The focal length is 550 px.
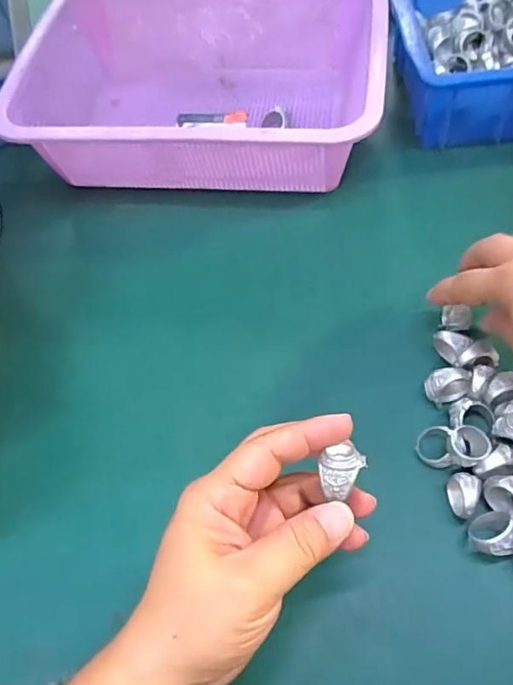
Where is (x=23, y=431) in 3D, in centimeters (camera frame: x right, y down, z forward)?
(-15.8, 6.0, 37.8)

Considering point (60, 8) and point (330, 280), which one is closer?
point (330, 280)

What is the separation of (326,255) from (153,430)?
0.189m

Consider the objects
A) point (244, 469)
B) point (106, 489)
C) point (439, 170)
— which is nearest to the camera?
point (244, 469)

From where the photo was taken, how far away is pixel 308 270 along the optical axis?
0.428 meters

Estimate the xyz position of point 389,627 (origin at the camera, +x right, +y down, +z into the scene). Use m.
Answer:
(0.075, 0.160, 0.301)

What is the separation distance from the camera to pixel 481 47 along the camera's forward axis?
1.589ft

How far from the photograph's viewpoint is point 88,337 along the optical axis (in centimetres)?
41.8

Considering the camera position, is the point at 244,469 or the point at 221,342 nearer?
the point at 244,469

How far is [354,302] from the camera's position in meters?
0.409

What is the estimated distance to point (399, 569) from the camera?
313 mm

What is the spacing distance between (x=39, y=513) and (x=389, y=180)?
1.217ft

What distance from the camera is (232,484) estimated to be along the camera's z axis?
0.235 metres

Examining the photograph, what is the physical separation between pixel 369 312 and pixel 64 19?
15.58 inches

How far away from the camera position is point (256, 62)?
1.870 feet

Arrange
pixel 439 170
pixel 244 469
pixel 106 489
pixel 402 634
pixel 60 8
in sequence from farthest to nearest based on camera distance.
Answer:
pixel 60 8 > pixel 439 170 > pixel 106 489 > pixel 402 634 > pixel 244 469

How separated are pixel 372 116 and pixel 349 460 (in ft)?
0.873

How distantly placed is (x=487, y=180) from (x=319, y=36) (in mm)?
226

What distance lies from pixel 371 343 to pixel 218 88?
1.107 feet

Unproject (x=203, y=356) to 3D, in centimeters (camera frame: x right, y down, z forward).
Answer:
(-3.9, 1.0, 40.5)

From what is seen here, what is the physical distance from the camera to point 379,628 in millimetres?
301

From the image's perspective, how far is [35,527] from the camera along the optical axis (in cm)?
34.7
